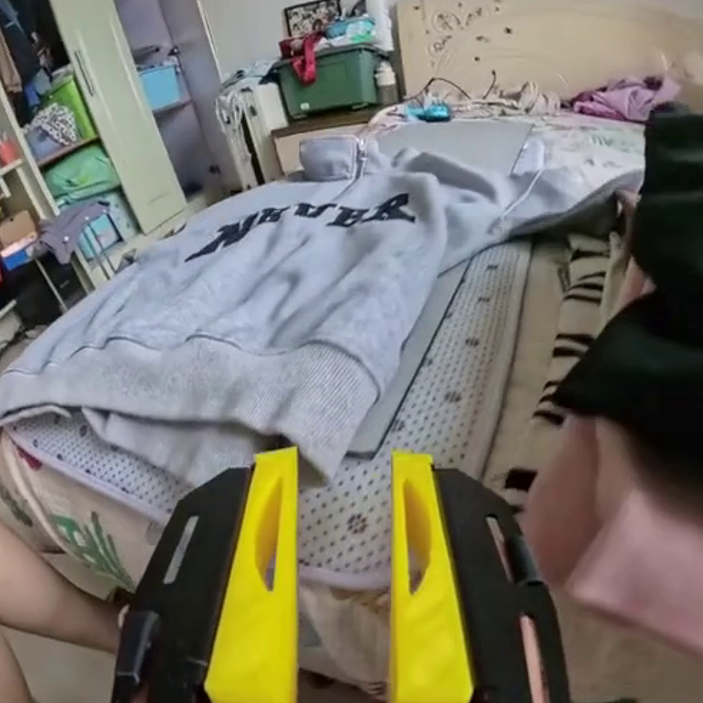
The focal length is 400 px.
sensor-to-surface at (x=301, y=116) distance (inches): 104
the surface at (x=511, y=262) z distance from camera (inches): 20
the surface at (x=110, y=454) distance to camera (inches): 14
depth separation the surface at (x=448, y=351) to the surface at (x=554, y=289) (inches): 3
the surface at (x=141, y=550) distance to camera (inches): 13
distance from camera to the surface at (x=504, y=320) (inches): 16
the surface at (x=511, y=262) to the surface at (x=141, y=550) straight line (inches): 21
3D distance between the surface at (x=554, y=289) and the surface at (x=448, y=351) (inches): 7
